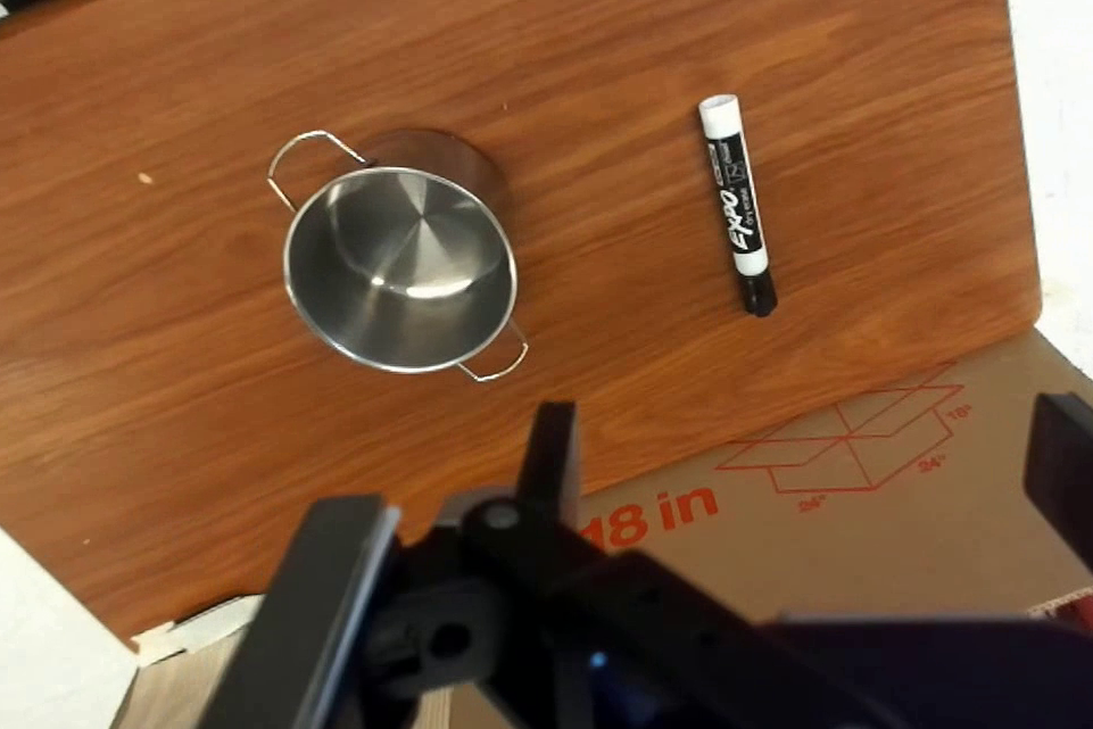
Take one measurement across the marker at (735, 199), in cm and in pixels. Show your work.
Real size ≈ 12.2 cm
Opposite edges: (716, 95), (758, 316)
Size in the image = √((758 - 716)² + (316 - 95)²) = 225 px
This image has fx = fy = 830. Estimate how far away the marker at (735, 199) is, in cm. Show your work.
Distance = focal length × real size / size in the image = 830 × 12.2 / 225 = 45.0 cm
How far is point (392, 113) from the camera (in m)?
0.389
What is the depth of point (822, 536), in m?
0.446
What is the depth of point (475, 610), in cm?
10.6
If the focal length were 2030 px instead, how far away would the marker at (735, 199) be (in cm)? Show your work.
Distance = focal length × real size / size in the image = 2030 × 12.2 / 225 = 110.1 cm
